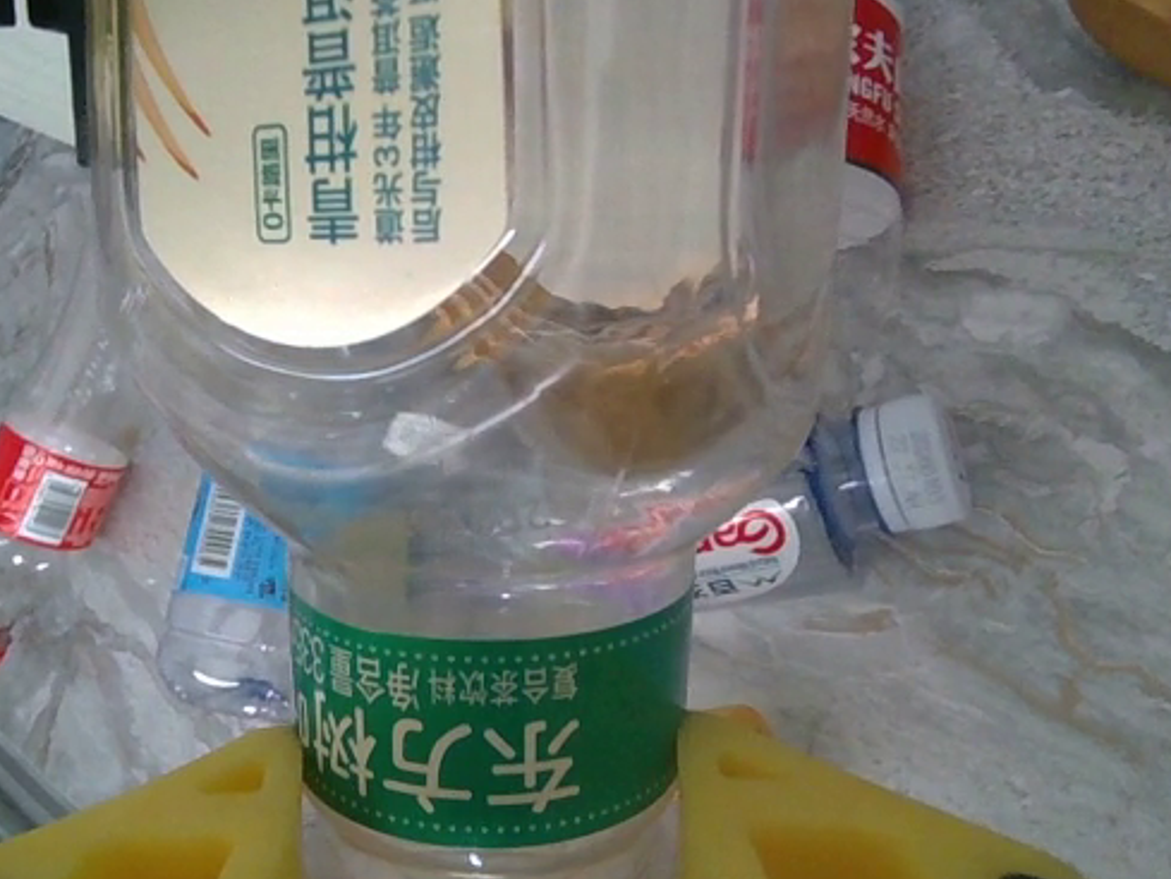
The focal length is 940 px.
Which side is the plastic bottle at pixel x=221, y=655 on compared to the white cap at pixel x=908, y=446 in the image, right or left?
left

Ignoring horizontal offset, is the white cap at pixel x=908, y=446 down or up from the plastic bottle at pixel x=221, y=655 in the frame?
up

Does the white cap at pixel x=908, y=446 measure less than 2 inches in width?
yes

